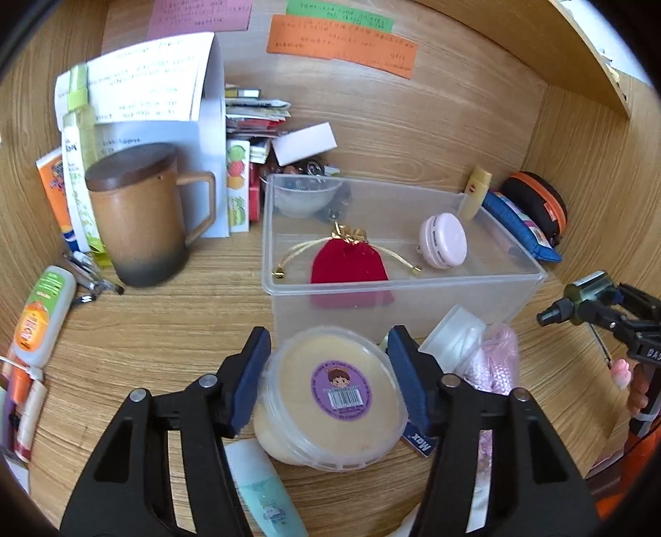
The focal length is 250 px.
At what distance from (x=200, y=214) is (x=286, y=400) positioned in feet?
0.69

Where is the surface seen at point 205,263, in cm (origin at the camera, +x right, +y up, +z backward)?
(-12.6, 0.4, -23.6)

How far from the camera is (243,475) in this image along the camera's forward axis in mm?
98

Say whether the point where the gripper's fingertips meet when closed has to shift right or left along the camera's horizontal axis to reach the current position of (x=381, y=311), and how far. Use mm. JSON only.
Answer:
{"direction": "right", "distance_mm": 33}

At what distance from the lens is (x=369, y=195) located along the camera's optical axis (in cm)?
27.5

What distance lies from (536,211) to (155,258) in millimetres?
543

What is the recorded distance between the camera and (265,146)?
23.8cm

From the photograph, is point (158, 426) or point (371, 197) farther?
point (371, 197)

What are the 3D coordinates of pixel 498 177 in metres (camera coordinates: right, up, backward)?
(0.353, 0.189, -0.422)

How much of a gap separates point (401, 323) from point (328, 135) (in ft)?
0.72

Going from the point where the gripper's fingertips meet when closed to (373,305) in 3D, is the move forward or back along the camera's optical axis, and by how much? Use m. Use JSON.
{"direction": "forward", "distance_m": 0.022}

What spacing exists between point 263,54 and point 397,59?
18.7cm

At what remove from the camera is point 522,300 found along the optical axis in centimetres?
20.7

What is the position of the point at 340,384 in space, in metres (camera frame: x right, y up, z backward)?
(0.004, -0.049, -0.099)

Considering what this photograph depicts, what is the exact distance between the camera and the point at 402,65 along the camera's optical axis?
271 millimetres

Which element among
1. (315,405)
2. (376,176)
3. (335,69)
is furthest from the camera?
(376,176)

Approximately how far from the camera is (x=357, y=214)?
0.976 ft

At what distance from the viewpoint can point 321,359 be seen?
106mm

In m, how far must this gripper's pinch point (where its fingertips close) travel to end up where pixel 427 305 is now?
0.08

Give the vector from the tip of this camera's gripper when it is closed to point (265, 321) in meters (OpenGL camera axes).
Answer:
(-0.052, -0.009, -0.068)

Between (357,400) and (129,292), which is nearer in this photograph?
(357,400)

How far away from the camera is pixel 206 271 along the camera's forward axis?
0.23 metres

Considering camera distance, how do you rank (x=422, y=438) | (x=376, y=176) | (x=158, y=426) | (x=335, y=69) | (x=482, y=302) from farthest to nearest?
(x=376, y=176)
(x=335, y=69)
(x=482, y=302)
(x=422, y=438)
(x=158, y=426)

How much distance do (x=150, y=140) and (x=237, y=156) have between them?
96 mm

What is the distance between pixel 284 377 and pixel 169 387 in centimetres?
11.1

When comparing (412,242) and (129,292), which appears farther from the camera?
(412,242)

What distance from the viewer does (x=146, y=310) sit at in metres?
0.18
